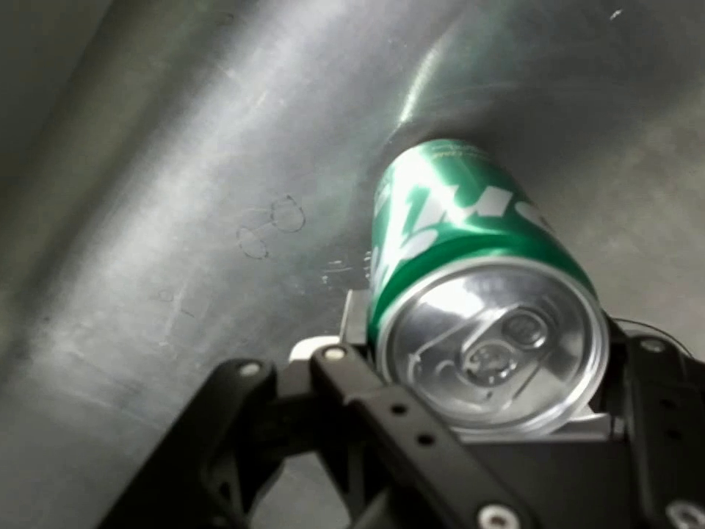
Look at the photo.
(1) Going by depth from the camera, is the can located at (x=455, y=214) the nearer one relative to the sink located at (x=198, y=250)? Answer yes or no.
Solution: yes
(2) Which one is closer to the lens, the point at (x=452, y=387) or the point at (x=643, y=423), in this image?
Solution: the point at (x=643, y=423)
(3) For this photo, is the point at (x=150, y=96) or the point at (x=307, y=466) closer to the camera?
Solution: the point at (x=150, y=96)
(4) Looking at this photo, is the point at (x=502, y=488) or the point at (x=231, y=325) farther from where the picture was taken?
Solution: the point at (x=231, y=325)
(5) Quick check: how far is the can located at (x=455, y=214) from the point at (x=150, y=96) in inches? Round it. Spell it out.
Solution: five inches
(6) How far into the scene is the point at (x=642, y=139), counting from the camera in inches? Round it. Spell it out.
Solution: eight inches
